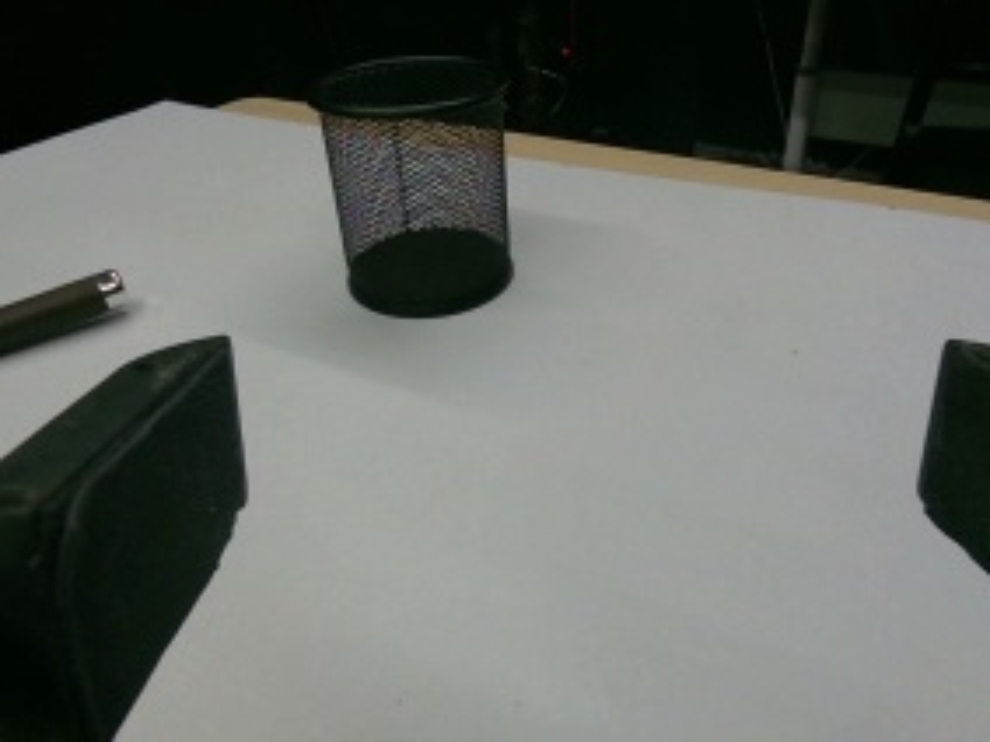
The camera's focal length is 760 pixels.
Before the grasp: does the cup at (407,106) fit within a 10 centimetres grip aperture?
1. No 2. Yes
2

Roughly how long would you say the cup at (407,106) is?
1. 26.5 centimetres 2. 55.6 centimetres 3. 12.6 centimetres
3

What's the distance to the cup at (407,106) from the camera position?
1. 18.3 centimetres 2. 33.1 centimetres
2

